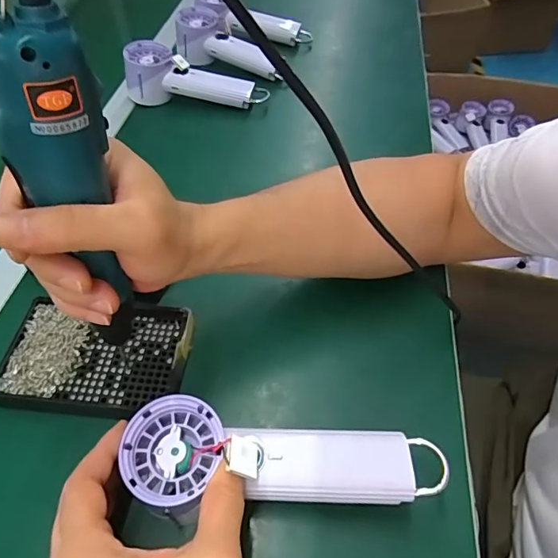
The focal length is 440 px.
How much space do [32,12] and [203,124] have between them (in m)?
0.453

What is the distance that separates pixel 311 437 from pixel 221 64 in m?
0.569

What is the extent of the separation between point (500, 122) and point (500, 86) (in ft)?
0.373

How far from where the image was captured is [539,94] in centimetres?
123.4

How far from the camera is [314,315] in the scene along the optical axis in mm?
451

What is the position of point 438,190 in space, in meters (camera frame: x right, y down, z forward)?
(0.126, -0.070, 0.355)

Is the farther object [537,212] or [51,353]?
[51,353]

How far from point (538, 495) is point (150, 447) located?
30.7cm

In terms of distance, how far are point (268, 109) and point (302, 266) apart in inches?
14.04

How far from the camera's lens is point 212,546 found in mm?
215

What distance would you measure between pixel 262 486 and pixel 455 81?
4.319 feet

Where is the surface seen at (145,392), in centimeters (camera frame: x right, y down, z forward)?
(-10.1, 8.5, 33.2)

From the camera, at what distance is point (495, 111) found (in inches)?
49.00

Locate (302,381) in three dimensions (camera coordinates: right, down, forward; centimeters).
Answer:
(1.8, 8.1, 35.9)

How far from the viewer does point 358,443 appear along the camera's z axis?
28.7cm

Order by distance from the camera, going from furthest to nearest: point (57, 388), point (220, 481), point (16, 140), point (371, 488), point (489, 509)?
point (489, 509), point (57, 388), point (371, 488), point (220, 481), point (16, 140)

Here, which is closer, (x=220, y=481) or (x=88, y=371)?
(x=220, y=481)

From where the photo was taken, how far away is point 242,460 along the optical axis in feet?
0.849

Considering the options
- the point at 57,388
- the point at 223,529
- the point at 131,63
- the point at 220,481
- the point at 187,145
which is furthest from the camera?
the point at 187,145

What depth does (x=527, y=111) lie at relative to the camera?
4.099ft

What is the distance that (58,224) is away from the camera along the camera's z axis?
0.191m

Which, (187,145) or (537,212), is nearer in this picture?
(537,212)

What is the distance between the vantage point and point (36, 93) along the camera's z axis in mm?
161
